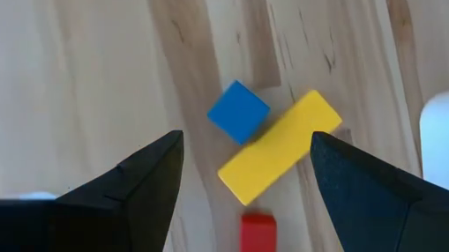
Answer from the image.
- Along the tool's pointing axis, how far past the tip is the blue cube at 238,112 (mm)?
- 75mm
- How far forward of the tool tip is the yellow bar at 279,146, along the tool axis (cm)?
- 7.7cm
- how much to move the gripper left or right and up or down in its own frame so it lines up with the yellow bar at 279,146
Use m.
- right by 0.026m; down by 0.044m
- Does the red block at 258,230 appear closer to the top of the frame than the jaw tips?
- no
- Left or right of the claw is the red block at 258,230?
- right
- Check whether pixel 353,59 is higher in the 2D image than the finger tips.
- yes
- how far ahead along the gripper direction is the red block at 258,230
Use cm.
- 6.0cm
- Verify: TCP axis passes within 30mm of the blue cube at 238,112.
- yes
